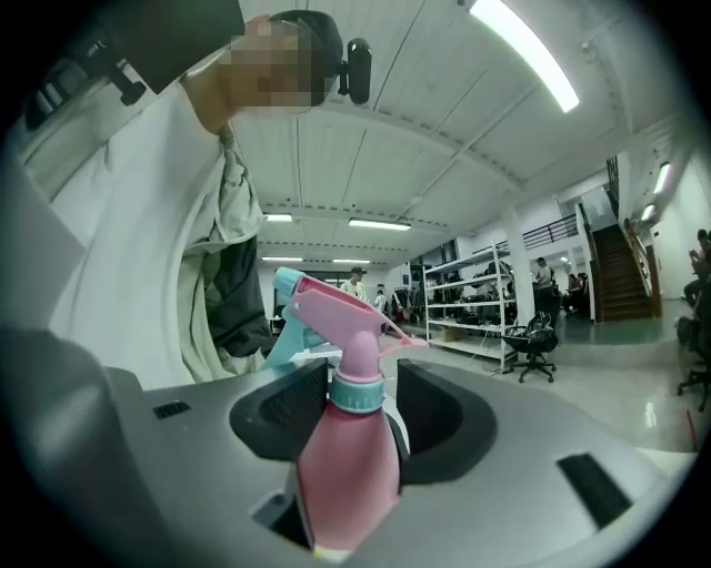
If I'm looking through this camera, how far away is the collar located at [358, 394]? Approximately 0.08 meters.
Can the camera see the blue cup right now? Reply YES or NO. NO.
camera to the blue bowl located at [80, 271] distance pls Blue bowl not visible.
